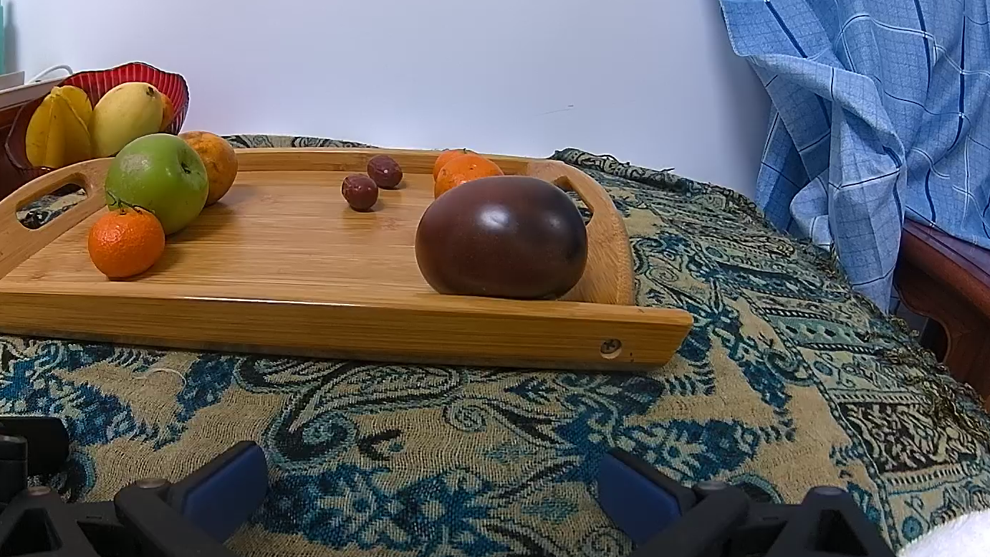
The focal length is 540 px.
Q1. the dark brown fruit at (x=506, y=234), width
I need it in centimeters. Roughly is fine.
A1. 4 cm.

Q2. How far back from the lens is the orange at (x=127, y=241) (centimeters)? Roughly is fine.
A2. 22 cm.

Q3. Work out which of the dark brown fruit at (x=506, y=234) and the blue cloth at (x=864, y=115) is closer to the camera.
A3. The dark brown fruit.

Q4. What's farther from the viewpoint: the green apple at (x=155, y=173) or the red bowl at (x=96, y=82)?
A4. The red bowl.

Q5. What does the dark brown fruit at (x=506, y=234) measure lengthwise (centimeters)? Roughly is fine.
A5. 6 cm.

